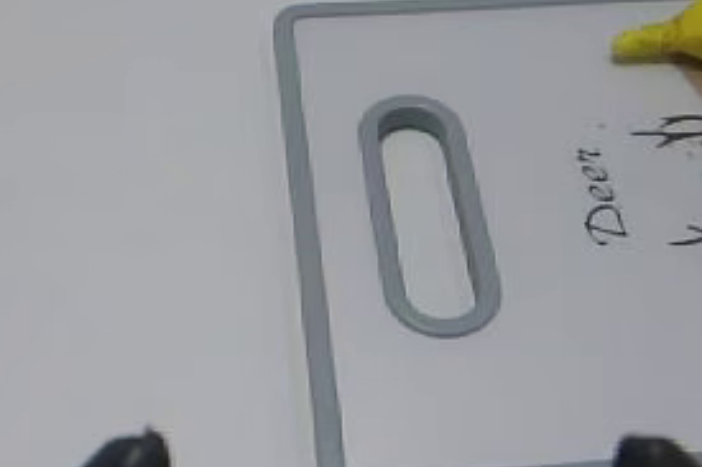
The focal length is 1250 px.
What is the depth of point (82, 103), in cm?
49.3
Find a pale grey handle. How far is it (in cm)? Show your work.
Position in the image: (417, 113)
Edges: (373, 225), (482, 207)
Apparent span = sqrt((482 - 373)^2 + (225 - 207)^2) = 110 px
Actual span ≈ 4.0 cm
Depth = focal length * actual span / apparent span = 1250 * 4.0 / 110 = 45.5 cm
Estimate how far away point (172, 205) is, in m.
0.459
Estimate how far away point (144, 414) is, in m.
0.401
